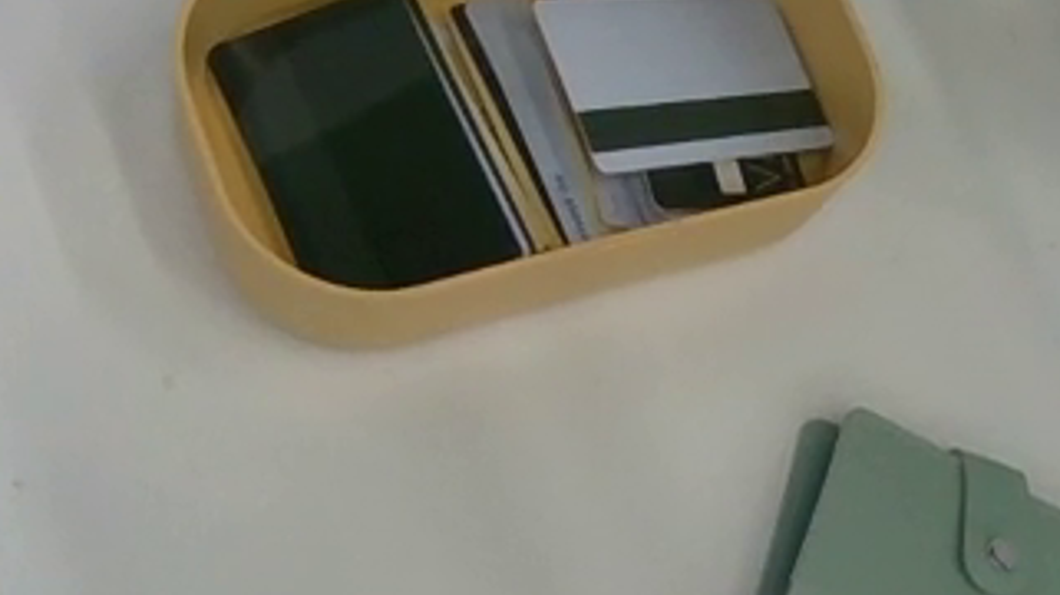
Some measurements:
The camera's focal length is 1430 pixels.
Can you tell whether the black card at pixel column 331, row 77 is broader than 2.8 inches?

No.

What's the real length of the black card at pixel column 331, row 77, longest dimension? Roughly is fine. Say it as you would aloud.

Three inches.

How far back from the lens is the black card at pixel column 331, row 77? Roughly is fine. Say it as you would aloud.

Fifteen inches.

